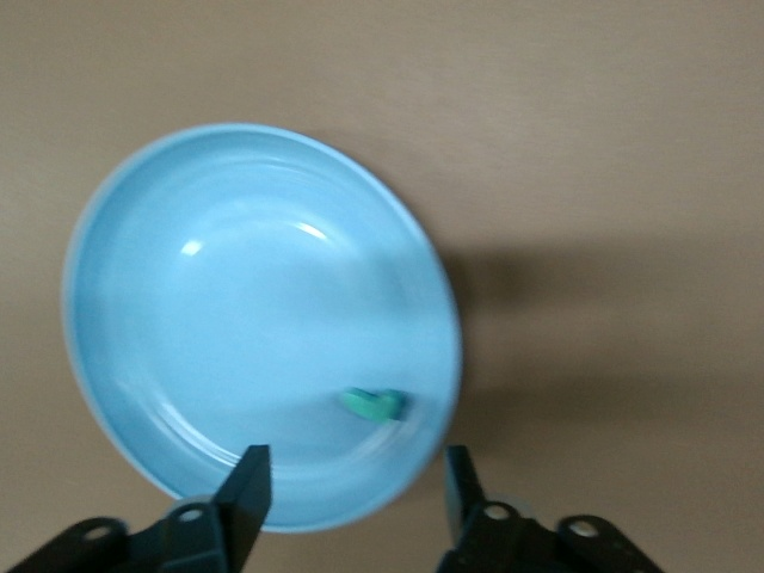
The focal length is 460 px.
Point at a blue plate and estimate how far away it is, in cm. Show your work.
Position in the image: (251, 279)
Opposite edges: (69, 254), (456, 394)
Apparent size = sqrt((456 - 69)^2 + (394 - 254)^2) = 412 px
True size: about 19.9 cm
Distance = focal length * true size / apparent size = 460 * 19.9 / 412 = 22.2 cm
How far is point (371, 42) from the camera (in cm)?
20.3
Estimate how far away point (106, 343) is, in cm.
24.2
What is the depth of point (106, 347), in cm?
24.2
